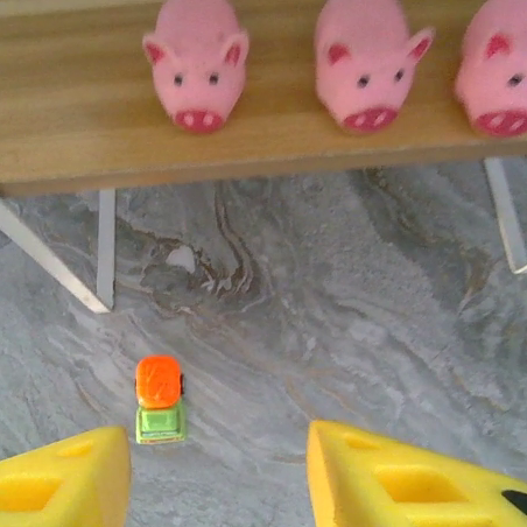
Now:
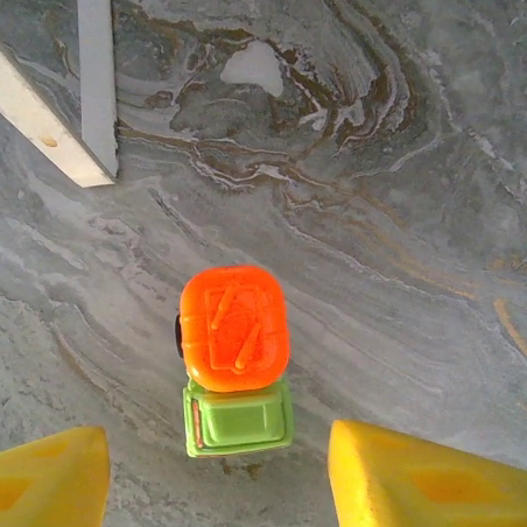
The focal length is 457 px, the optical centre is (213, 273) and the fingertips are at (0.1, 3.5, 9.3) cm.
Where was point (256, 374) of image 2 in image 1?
[164, 400]
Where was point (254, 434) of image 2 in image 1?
[163, 426]
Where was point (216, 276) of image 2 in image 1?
[152, 359]
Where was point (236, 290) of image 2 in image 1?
[159, 366]
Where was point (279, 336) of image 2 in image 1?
[175, 385]
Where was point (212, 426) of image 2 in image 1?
[146, 422]
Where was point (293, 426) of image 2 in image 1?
[185, 428]
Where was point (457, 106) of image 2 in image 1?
[274, 283]
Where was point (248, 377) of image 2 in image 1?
[161, 401]
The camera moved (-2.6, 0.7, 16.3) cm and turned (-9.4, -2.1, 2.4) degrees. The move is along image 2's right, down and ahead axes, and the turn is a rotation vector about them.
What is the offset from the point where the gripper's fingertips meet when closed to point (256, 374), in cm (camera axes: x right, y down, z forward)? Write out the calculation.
Match in image 1: (164, 400)
Lens distortion: small
Without the rotation = (164, 400) rotated by (9.4, 2.1, -2.4) degrees = (186, 323)
Disparity in x = 186 − 256 = -70 px
Pixels from centre = 186 − 213 = -27 px
Depth = (focal length × move right − pixels from centre × move ahead) ÷ disparity = (457 × (-2.6) − (-27) × 16.3) ÷ (-70) = (-1188.2 − (-440.1)) ÷ (-70) = -748.1 ÷ (-70) = 10.7 cm
Right of the camera = (x − centre x) × depth ÷ focal length = (256 − 213) × 10.7 ÷ 457 = 1.0 cm
Down from the camera = (y − centre y) × depth ÷ focal length = (374 − 273) × 10.7 ÷ 457 = 2.4 cm
From the fingertips = (right, down, depth) − fingertips = (1.0, 2.4, 10.7) − (0.1, 3.5, 9.3) = (0.9, -1.1, 1.4) cm
Would the fingertips close on that exact spot? no
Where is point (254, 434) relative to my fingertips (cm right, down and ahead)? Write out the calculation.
Match in image 1: (163, 426)
Lens distortion: small
Without the rotation = (163, 426) rotated by (9.4, 2.1, -2.4) degrees = (186, 347)
Disparity in y = 347 − 434 = -87 px
Pixels from centre = 347 − 273 = 74 px
Depth = (focal length × move down − pixels from centre × move ahead) ÷ disparity = (457 × 0.7 − 74 × 16.3) ÷ (-87) = (319.9 − 1206.2) ÷ (-87) = -886.3 ÷ (-87) = 10.2 cm
Right of the camera = (x − centre x) × depth ÷ focal length = (254 − 213) × 10.2 ÷ 457 = 0.9 cm
Down from the camera = (y − centre y) × depth ÷ focal length = (434 − 273) × 10.2 ÷ 457 = 3.6 cm
From the fingertips = (right, down, depth) − fingertips = (0.9, 3.6, 10.2) − (0.1, 3.5, 9.3) = (0.8, 0.1, 0.9) cm
Would the fingertips close on that exact spot? maybe
